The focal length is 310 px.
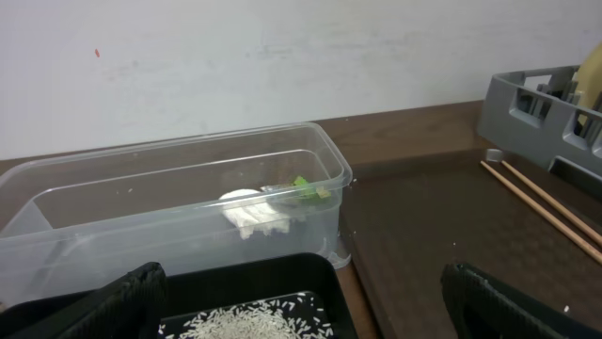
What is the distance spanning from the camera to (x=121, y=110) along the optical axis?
0.541 metres

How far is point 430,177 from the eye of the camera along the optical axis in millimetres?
428

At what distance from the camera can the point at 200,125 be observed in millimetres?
581

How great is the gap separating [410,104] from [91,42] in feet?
1.946

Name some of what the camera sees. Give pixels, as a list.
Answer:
- clear tub (141, 203)

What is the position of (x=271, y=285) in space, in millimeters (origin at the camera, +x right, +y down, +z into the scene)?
(-28, 102, 270)

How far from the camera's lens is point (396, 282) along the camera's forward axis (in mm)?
283

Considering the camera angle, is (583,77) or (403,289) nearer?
(403,289)

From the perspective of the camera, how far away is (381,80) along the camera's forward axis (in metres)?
0.608

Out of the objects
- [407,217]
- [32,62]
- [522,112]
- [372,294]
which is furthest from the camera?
[32,62]

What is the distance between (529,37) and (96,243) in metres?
0.814

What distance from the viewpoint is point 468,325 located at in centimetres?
7.9

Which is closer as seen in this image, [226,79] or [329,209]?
[329,209]

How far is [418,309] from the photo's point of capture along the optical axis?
258 millimetres

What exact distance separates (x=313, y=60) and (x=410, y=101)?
22.8 centimetres

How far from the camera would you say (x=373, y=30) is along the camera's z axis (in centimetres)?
56.0

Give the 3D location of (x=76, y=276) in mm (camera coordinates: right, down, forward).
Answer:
(-186, 87, 248)

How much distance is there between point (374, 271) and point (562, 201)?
25.9 centimetres
